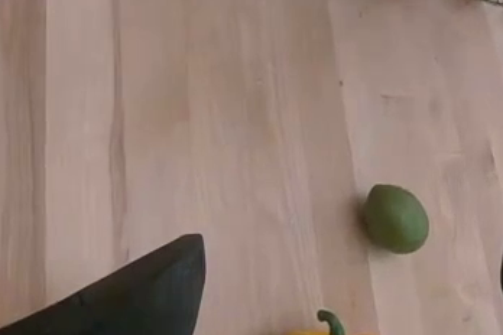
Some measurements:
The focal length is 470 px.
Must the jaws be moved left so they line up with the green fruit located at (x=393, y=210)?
No

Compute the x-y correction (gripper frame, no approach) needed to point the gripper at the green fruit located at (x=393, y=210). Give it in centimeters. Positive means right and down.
5.0, 10.0

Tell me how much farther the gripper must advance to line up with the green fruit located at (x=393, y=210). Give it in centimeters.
24.2

